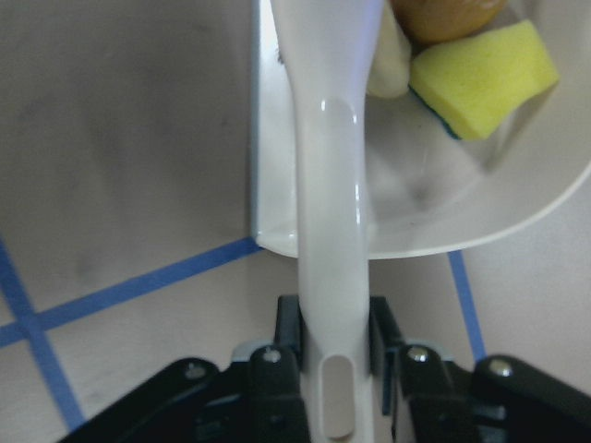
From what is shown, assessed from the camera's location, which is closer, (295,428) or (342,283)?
(295,428)

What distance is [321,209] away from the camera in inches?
5.29

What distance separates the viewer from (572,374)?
0.322 meters

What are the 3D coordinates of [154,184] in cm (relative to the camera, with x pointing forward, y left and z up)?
(22.3, 7.6, 1.9)

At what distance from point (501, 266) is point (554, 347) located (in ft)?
0.267

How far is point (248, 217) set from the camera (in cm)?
23.9

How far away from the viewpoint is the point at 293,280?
251 mm

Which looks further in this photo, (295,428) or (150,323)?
(150,323)

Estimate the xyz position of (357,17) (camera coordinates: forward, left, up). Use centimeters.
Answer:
(13.2, -1.7, 6.2)

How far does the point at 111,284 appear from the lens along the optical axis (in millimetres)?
223

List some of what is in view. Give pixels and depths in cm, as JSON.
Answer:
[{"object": "white brush handle", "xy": [332, 231], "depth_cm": 13.4}]

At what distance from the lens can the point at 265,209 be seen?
0.240m

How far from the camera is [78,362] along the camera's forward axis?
0.732 ft

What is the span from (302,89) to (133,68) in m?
0.119

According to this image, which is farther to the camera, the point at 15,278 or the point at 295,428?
the point at 15,278

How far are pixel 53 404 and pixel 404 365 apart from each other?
19.9 centimetres

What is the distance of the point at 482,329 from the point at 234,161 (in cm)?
20.1

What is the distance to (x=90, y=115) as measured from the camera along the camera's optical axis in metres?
0.211
